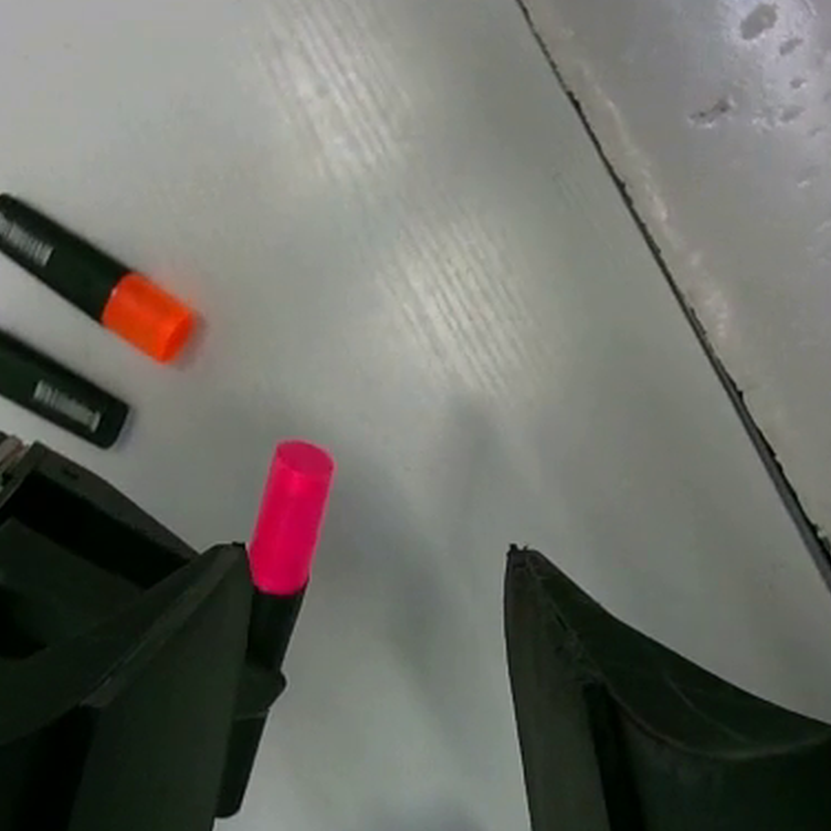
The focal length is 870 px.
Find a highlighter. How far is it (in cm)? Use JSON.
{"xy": [62, 261], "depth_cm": 36.9}
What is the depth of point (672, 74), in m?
0.313
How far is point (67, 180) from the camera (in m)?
0.379
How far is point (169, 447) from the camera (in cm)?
38.6
